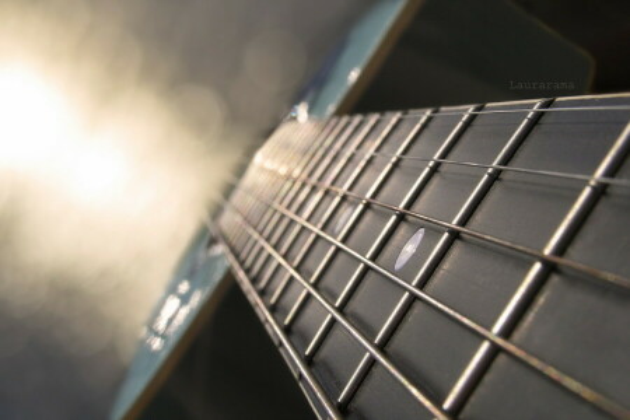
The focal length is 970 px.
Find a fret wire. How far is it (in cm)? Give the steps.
Pixel: (441, 248)
Endpoints: (338, 402), (548, 100)
Apparent size = sqrt((548 - 338)**2 + (402 - 100)**2) = 368 px
True size ~ 4.7 cm
Depth = focal length * true size / apparent size = 970 * 4.7 / 368 = 12.4 cm
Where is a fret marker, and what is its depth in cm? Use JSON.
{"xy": [409, 249], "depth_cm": 13.1}
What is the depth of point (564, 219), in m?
0.106
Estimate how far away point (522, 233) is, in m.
0.111
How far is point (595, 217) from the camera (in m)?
0.103
